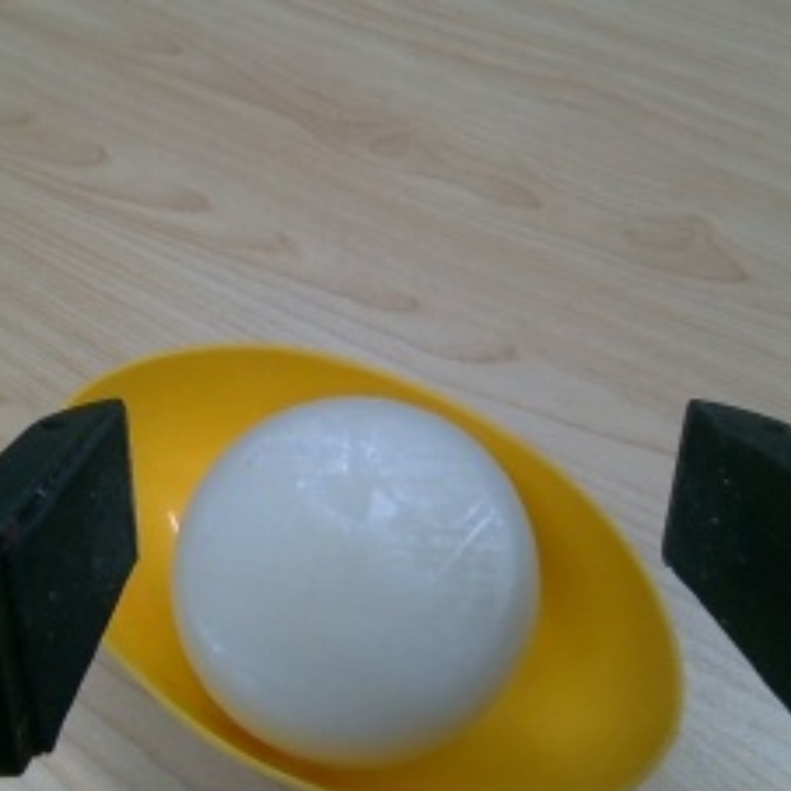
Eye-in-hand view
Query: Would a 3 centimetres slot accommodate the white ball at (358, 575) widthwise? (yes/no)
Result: no
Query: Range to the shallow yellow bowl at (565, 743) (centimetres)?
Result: 13.0 centimetres
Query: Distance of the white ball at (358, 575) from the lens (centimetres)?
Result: 12.5 centimetres
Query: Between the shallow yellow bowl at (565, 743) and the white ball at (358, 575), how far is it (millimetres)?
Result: 47 millimetres
